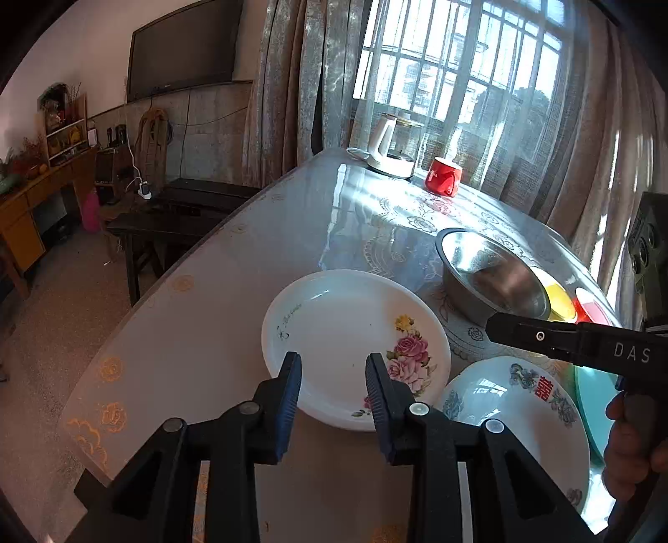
table position in the image - column 200, row 334
more remote of the rose plate and the spot at pixel column 342, row 145 - the spot at pixel column 342, row 145
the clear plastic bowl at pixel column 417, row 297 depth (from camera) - not in this picture
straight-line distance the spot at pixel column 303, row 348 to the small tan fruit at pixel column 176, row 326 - small tan fruit not found
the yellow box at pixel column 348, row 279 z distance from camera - no yellow box visible
depth of the spot at pixel column 393, row 74 - 80.1 cm
range to the spot at pixel column 191, row 107 - 103.1 cm
